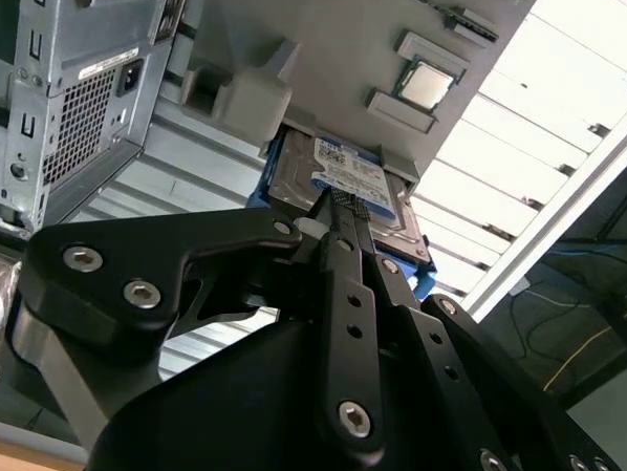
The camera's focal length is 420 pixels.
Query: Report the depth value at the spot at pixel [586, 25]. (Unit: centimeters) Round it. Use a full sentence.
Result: Relative to the camera, the spot at pixel [586, 25] sits at a depth of 31cm.
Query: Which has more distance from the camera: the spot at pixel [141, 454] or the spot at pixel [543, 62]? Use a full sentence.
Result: Between the spot at pixel [543, 62] and the spot at pixel [141, 454], the one lying at greater depth is the spot at pixel [543, 62].
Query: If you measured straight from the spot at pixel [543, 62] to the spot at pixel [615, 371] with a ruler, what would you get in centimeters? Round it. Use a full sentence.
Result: The spot at pixel [543, 62] and the spot at pixel [615, 371] sit about 179cm from each other.
